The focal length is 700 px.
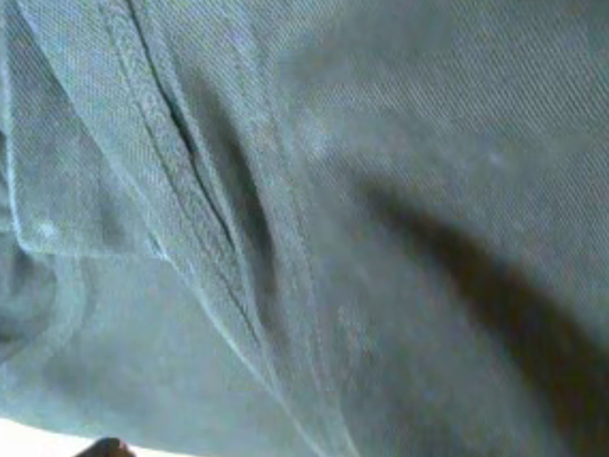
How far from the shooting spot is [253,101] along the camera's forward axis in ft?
0.489

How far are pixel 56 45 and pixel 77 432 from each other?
149 mm

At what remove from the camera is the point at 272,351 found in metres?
0.175

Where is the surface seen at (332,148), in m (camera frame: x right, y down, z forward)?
(0.006, -0.017, 0.150)

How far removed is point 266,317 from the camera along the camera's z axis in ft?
0.560

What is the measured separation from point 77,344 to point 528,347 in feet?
0.479

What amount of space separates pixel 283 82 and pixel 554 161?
0.058m

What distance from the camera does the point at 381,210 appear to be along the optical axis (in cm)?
15.3

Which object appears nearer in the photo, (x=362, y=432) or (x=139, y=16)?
(x=139, y=16)

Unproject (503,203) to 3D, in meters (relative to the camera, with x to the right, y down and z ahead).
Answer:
(0.043, -0.005, 0.145)

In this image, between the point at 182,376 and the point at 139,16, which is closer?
the point at 139,16

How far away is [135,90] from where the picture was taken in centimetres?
14.9

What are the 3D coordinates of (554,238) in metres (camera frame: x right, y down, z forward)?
(0.054, 0.002, 0.145)

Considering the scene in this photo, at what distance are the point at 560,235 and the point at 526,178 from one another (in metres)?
0.016

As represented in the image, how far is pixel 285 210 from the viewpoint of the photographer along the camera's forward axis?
0.524 ft

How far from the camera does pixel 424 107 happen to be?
14.0 centimetres

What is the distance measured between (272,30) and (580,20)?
0.196 feet

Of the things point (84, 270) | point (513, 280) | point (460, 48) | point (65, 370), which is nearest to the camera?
point (460, 48)

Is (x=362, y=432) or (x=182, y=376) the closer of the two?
(x=362, y=432)

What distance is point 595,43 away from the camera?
0.123 m

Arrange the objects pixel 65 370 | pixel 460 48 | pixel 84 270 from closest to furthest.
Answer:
1. pixel 460 48
2. pixel 84 270
3. pixel 65 370

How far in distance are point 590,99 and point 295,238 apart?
71mm

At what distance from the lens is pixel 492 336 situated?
155mm
